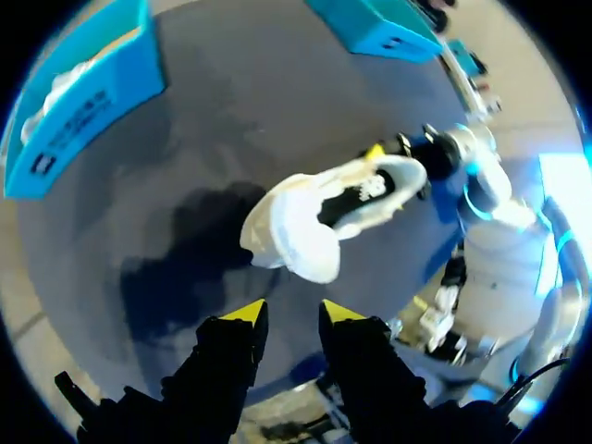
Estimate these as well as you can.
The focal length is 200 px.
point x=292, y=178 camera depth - 29.0 cm
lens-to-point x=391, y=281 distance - 39.1 cm
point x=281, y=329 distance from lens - 31.5 cm
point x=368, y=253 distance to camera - 36.0 cm
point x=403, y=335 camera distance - 160.6 cm
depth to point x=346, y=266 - 34.5 cm
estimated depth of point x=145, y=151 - 22.0 cm
